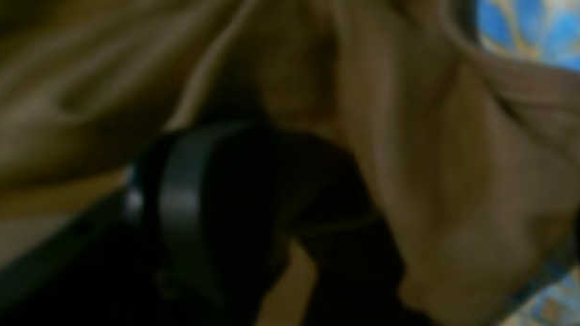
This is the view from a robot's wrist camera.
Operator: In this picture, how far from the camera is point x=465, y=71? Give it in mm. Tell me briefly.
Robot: I'd say 104 mm.
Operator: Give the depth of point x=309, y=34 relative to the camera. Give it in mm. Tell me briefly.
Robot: Around 112 mm.
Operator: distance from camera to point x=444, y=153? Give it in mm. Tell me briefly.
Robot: Around 102 mm.
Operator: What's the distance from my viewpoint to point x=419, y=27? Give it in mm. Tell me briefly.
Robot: Depth: 108 mm.
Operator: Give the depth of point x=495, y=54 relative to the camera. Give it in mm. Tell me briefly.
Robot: I'd estimate 107 mm.
